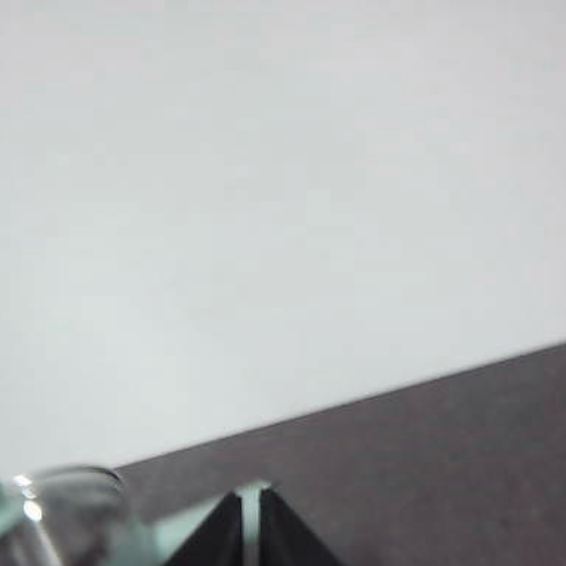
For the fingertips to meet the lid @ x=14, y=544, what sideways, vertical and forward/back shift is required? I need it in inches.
Left by 5.2 inches, down by 6.4 inches, forward by 8.2 inches.
